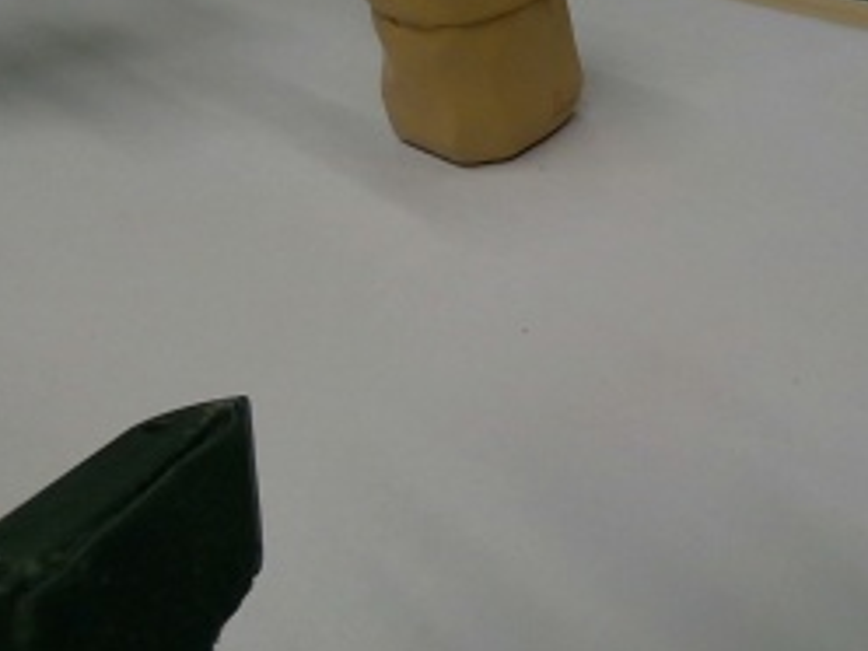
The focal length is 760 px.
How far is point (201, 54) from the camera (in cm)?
42.0
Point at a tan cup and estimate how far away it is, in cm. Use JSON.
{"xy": [484, 75], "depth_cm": 28.7}
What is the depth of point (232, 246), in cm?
28.4
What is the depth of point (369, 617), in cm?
17.5
